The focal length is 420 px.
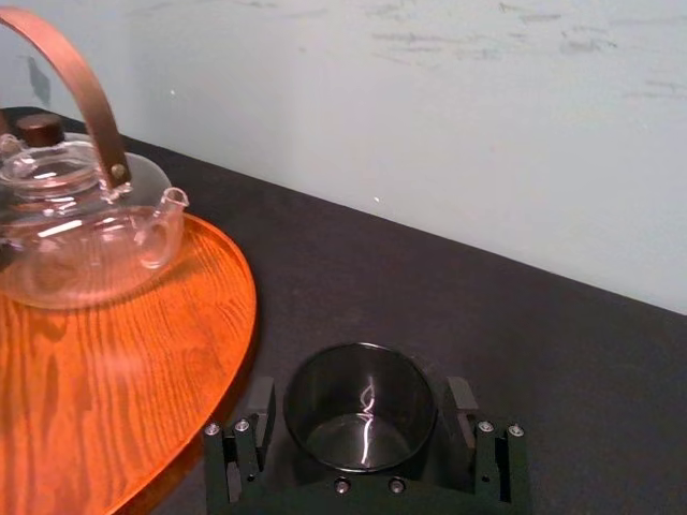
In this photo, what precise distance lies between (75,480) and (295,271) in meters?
0.195

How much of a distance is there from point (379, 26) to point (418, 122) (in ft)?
0.269

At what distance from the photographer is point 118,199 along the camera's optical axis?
284mm

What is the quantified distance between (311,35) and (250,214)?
174 mm

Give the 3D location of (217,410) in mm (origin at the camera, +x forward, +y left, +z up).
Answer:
(225, 69, -78)

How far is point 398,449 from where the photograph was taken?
21.8 cm

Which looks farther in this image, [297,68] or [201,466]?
[297,68]

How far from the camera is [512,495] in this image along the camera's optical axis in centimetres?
13.6

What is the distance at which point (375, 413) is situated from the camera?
0.751 ft

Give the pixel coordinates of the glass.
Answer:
(362, 424)

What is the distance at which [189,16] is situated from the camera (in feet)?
1.440

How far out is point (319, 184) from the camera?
45.6 centimetres

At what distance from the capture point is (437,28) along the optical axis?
0.315m

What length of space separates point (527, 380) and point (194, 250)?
0.904 ft

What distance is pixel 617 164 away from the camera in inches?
11.63

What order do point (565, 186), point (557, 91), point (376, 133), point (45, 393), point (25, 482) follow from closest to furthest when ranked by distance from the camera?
point (25, 482) < point (45, 393) < point (557, 91) < point (565, 186) < point (376, 133)

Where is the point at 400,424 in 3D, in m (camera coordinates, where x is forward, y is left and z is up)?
(0.216, -0.028, -0.082)

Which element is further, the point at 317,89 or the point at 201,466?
the point at 317,89
